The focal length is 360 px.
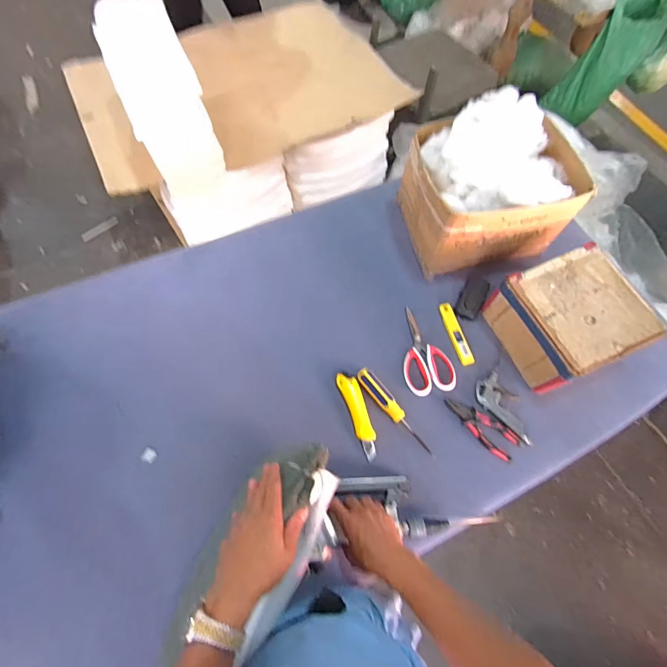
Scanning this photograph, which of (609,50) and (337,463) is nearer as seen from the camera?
(337,463)

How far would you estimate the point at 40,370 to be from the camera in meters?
0.69

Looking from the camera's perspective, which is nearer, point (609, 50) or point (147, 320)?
point (147, 320)

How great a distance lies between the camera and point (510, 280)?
0.68 meters

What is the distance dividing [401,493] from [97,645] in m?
0.54

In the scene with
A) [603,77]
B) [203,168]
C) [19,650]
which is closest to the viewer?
[19,650]

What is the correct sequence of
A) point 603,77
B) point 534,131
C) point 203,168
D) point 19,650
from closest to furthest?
point 19,650 < point 534,131 < point 203,168 < point 603,77

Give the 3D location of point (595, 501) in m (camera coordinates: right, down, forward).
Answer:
(0.960, 0.614, 1.318)

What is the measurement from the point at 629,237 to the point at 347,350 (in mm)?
1727

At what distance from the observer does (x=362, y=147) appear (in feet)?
4.86

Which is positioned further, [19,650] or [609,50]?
[609,50]

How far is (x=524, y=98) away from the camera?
70.1cm

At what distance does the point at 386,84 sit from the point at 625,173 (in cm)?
107.0

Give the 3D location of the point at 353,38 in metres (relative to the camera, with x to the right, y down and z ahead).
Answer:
(0.085, -1.271, 1.550)

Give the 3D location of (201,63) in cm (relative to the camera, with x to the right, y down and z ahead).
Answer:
(-55.4, -113.0, 150.6)

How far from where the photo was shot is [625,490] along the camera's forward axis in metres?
1.30

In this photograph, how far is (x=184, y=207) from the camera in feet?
4.39

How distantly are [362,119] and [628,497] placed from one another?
1.71 m

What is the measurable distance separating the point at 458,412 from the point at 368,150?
4.046ft

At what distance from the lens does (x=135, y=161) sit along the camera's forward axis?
1.28 m

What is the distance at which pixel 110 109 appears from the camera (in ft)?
4.38

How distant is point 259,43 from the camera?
1570 millimetres

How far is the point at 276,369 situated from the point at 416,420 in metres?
0.30
